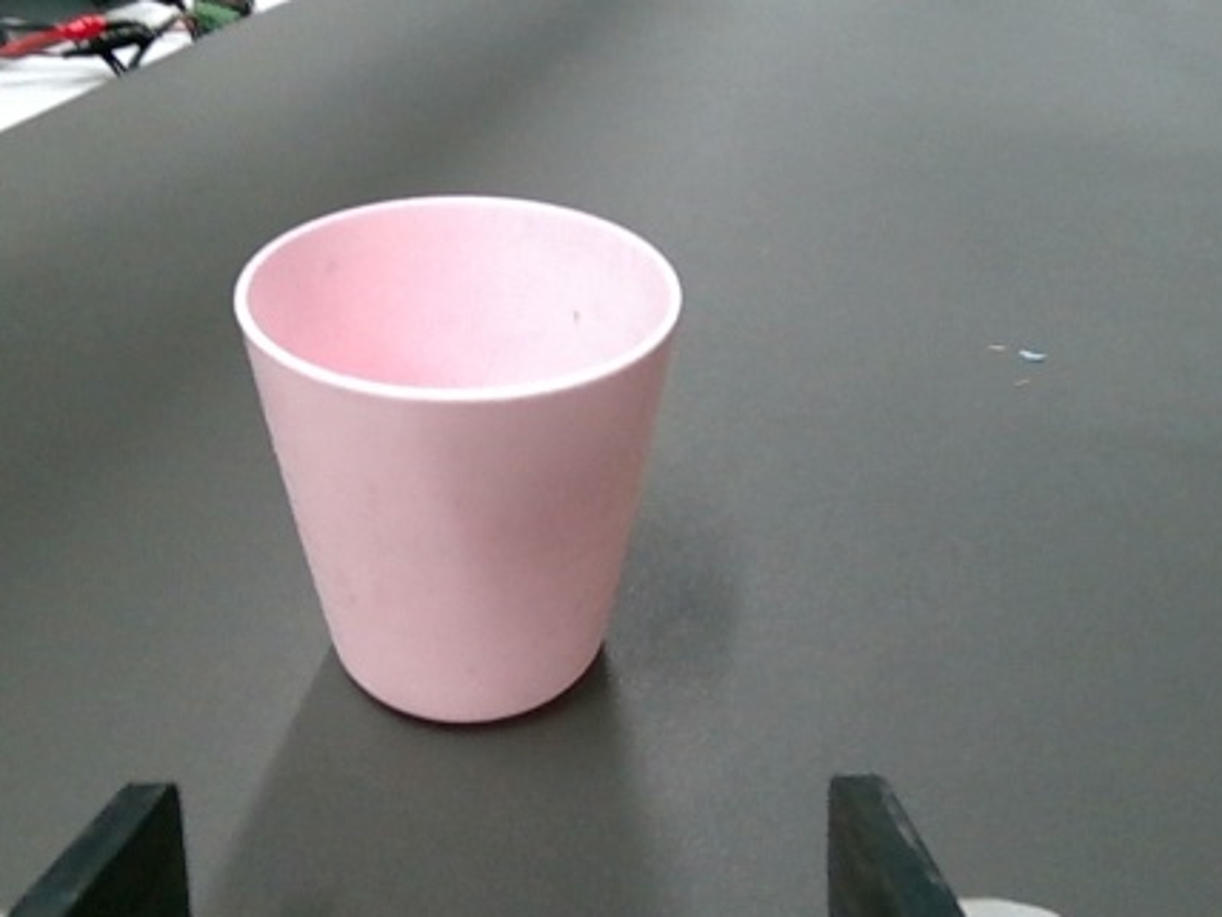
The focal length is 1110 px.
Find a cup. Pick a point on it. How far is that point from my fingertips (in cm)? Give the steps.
Where the fingertips would meet: pixel (513, 856), depth ≈ 16.4 cm
Cup: pixel (455, 352), depth ≈ 23.1 cm
Forward = object depth - fingertip depth = 23.1 - 16.4 = 6.7 cm
Right of the fingertips ≈ -1.6 cm
Down from the fingertips ≈ -8.0 cm
Distance = sqrt(forward^2 + right^2 + down^2) = sqrt(6.7^2 + (-1.6)^2 + (-8.0)^2) = 10.6 cm
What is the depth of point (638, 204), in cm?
44.3
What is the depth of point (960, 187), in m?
0.472
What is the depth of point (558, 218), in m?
0.217
